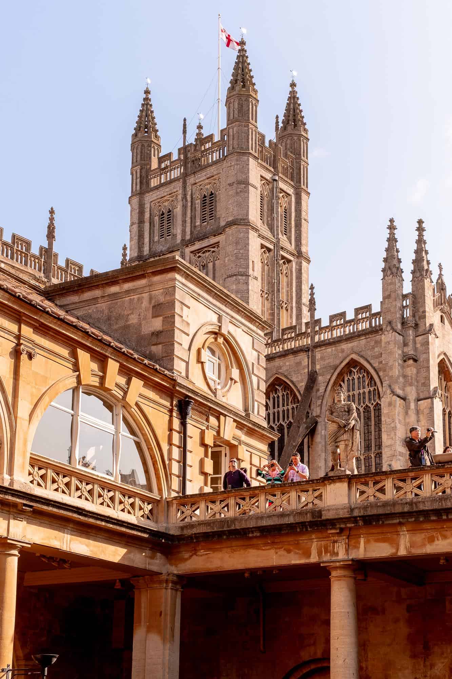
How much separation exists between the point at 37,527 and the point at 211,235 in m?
48.5

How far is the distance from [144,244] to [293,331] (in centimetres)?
2130

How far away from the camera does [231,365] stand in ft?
90.1

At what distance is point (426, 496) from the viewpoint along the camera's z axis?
63.8ft

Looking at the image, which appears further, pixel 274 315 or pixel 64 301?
pixel 274 315

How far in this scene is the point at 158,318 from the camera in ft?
83.4

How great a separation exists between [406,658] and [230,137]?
48973mm

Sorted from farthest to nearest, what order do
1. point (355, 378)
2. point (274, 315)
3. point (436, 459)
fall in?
point (274, 315), point (355, 378), point (436, 459)

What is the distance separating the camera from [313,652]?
24.8 metres

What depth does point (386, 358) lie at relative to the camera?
46250 millimetres

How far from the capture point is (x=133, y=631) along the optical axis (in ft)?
76.7

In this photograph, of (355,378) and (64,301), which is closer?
(64,301)

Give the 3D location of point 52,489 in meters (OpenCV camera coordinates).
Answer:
(-3.43, 2.96, 19.97)

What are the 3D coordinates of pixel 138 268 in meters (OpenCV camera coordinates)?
(-2.23, -1.83, 25.98)

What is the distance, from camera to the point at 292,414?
164 feet

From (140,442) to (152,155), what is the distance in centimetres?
5421

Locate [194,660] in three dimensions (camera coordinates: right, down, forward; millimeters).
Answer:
(-807, 8200, 25953)

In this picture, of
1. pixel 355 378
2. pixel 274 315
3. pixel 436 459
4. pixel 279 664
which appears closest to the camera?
pixel 436 459

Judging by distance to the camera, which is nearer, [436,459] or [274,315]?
[436,459]

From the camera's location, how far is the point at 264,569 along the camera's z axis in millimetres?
21453

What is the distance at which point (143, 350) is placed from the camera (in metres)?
25.4

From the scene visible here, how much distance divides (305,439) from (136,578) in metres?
26.2

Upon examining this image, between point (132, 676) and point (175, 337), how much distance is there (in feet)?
26.2
